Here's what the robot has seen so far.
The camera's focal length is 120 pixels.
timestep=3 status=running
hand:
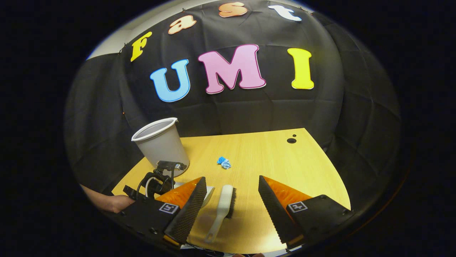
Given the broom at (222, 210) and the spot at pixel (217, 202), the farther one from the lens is the spot at pixel (217, 202).
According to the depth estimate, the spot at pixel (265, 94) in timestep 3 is 23.3 inches from the camera.
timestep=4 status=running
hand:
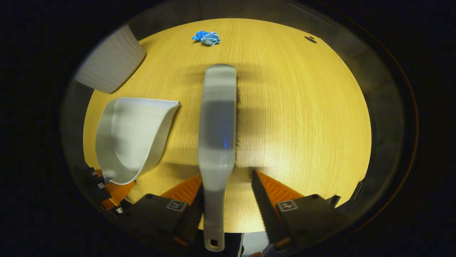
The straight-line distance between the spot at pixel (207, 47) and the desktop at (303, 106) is 9.3 inches.
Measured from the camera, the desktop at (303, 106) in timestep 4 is 6.0 inches away.
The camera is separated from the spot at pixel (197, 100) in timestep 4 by 6.4 inches.
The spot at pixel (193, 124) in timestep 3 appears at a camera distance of 30.3 inches.
